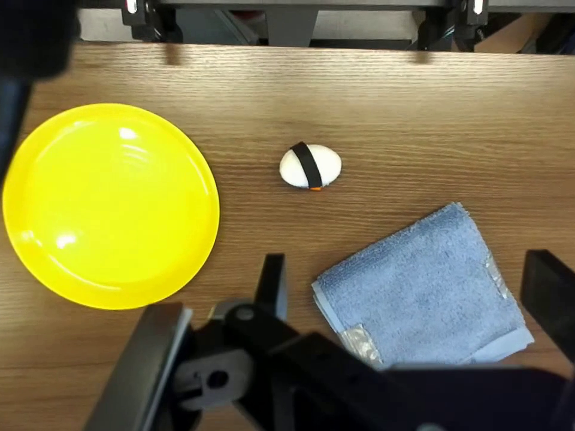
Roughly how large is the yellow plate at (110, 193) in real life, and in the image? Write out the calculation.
True size ≈ 18.8 cm
Edges: (34, 130), (186, 282)
Size in the image = √((186 − 34)² + (282 − 130)²) = 215 px
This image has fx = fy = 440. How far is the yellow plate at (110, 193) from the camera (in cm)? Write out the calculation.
Depth = focal length × true size / size in the image = 440 × 18.8 / 215 = 38.5 cm
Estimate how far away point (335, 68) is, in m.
0.422
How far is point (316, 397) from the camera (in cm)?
8.2
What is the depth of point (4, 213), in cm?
39.1
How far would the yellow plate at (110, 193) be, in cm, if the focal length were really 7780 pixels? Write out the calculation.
Depth = focal length × true size / size in the image = 7780 × 18.8 / 215 = 680.3 cm
